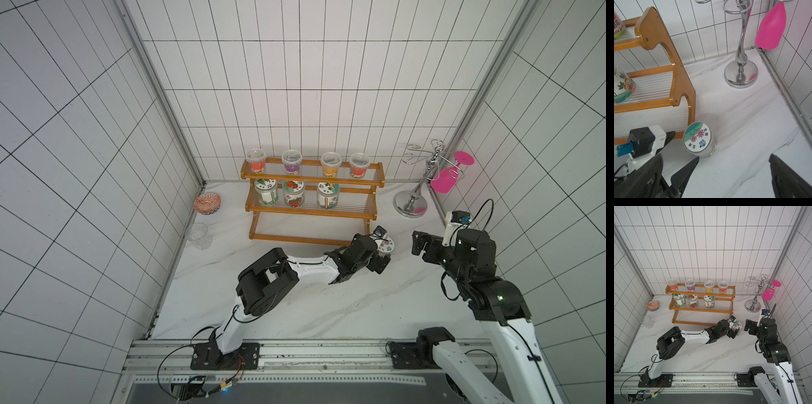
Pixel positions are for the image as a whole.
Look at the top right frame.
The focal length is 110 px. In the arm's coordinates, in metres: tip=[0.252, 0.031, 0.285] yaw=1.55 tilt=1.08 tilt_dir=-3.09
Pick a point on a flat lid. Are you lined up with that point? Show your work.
Flat lid: at (698, 137)
Going straight down, the gripper lands at: (729, 177)
Error right in the picture ≈ -0.076 m
Error up in the picture ≈ 0.080 m
Picture right, in the arm's axes = (cos(yaw), sin(yaw)) = (cos(1.55), sin(1.55)) = (0.021, 1.000)
Picture up, in the arm's axes = (-sin(yaw), cos(yaw)) = (-1.000, 0.021)
Move = error right · picture right + error up · picture up = -0.076 · (0.021, 1.000) + 0.080 · (-1.000, 0.021) = (-0.082, -0.074) m
Goal = tip + move = (0.252, 0.031) + (-0.082, -0.074) = (0.170, -0.043) m
Distance to move = √((-0.082)² + (-0.074)²) = 0.110 m
Lined up (within 0.02 m)? 0.110 ≥ 0.02, so no
